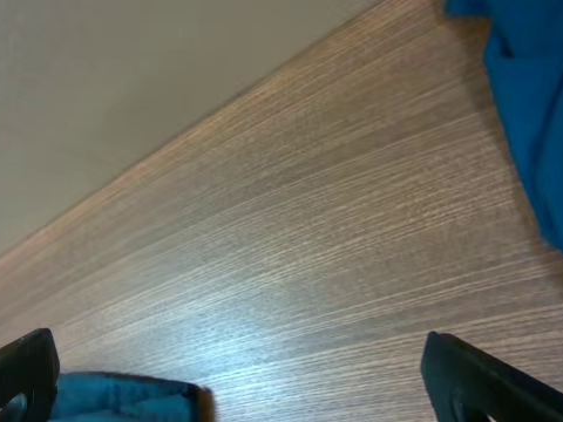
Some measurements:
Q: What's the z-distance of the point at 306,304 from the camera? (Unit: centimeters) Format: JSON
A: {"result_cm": 28.6}
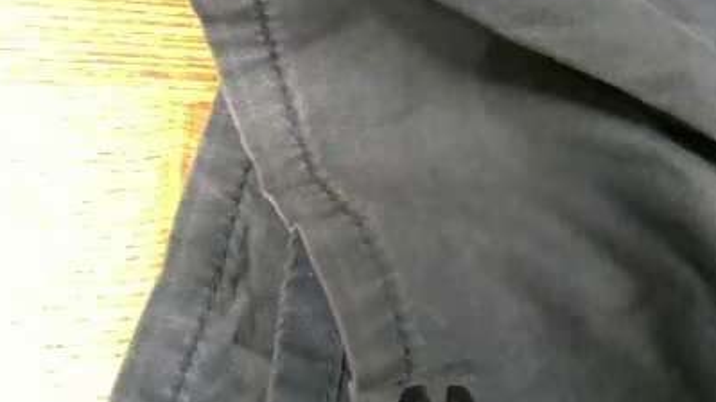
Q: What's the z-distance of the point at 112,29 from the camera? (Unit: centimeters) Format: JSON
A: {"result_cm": 12.8}
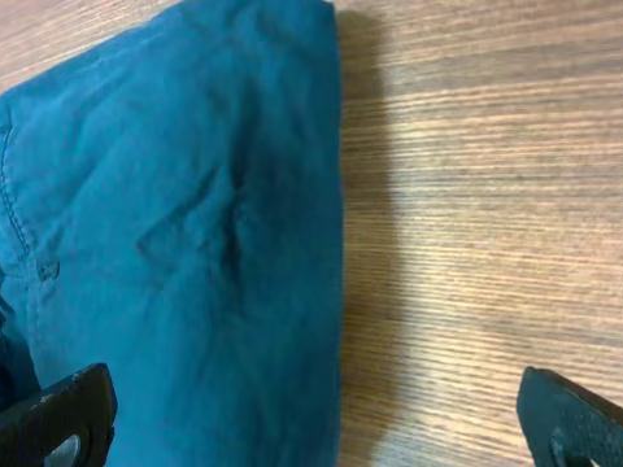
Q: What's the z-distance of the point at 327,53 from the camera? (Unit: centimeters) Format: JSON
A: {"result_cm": 17.9}
